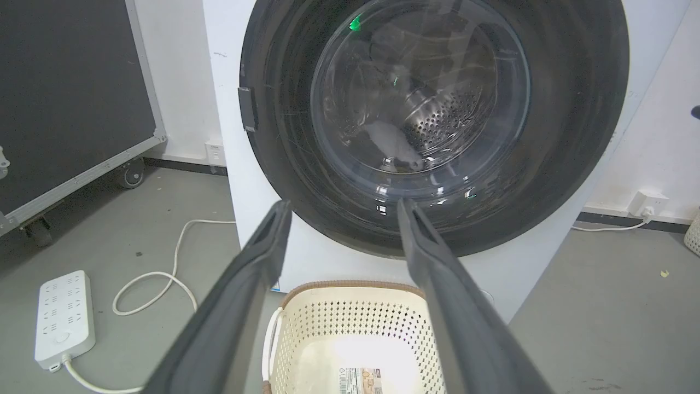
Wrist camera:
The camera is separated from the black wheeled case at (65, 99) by 69.7 centimetres.
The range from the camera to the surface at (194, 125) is 106.5 centimetres.
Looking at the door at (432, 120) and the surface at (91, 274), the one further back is the surface at (91, 274).
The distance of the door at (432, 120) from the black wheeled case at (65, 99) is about 97.4 centimetres.
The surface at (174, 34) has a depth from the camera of 89.6 centimetres.
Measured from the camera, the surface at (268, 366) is 36.3 centimetres away.
